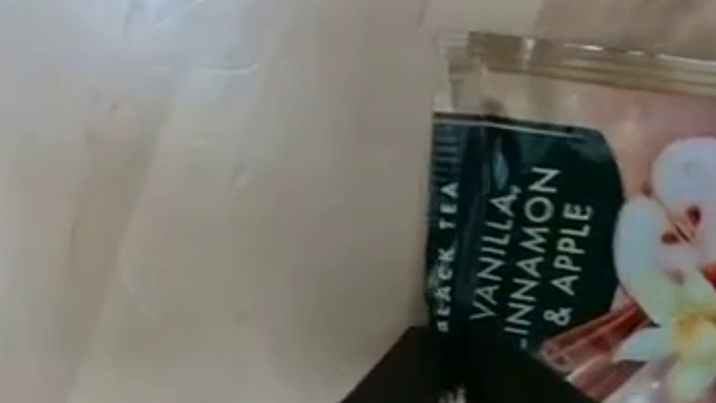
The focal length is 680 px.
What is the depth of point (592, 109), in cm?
9.4
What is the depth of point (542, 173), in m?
0.10
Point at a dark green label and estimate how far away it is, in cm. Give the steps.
Location: (524, 175)
Edges: (430, 229), (610, 238)
Apparent size = sqrt((610 - 430)^2 + (238 - 229)^2) = 180 px
True size ≈ 2.6 cm
Depth = focal length * true size / apparent size = 680 * 2.6 / 180 = 9.8 cm
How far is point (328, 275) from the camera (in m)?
0.10
